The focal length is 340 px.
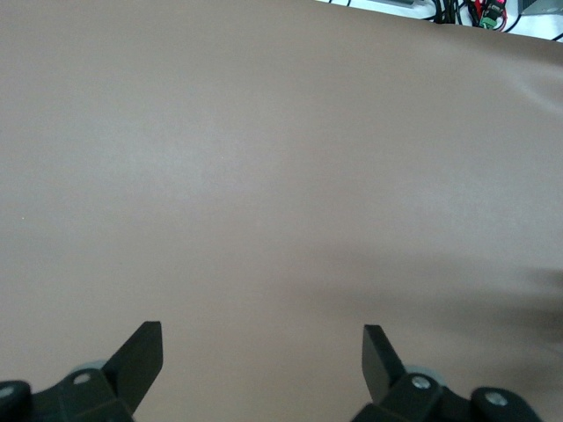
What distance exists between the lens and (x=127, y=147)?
62.3 centimetres

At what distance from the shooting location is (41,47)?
2.012 feet

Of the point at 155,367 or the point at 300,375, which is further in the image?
the point at 300,375

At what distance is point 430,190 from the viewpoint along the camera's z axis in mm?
631

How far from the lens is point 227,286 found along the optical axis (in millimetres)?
635

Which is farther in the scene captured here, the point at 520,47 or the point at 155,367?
the point at 520,47

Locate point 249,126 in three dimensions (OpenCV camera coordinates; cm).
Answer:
(-6.4, -16.2, 62.4)

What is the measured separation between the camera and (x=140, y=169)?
62.5 cm

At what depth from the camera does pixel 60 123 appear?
619 mm

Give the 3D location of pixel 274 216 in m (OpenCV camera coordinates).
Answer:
(-0.019, 0.004, 0.630)

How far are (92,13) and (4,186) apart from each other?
355 millimetres

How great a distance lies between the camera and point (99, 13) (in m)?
0.61

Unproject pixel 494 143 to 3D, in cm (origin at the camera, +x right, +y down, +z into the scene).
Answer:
(39.1, -13.2, 62.8)

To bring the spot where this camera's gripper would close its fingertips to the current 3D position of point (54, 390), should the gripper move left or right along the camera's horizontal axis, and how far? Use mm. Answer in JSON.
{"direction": "left", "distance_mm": 61}

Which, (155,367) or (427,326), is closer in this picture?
(155,367)

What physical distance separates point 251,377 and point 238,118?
1.592 feet

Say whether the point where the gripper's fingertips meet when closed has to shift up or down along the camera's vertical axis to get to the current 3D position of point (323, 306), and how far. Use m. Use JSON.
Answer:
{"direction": "down", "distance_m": 0.109}

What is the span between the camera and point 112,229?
62.8 cm

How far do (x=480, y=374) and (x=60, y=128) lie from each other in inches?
35.88

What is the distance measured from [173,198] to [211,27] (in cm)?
31.8

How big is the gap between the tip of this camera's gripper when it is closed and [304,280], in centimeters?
47.7

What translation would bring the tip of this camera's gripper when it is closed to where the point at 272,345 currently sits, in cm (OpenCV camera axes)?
(-1.2, 18.4, 47.5)

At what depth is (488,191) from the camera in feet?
2.07

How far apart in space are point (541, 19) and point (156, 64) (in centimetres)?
70.6

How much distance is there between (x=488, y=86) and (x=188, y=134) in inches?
22.03
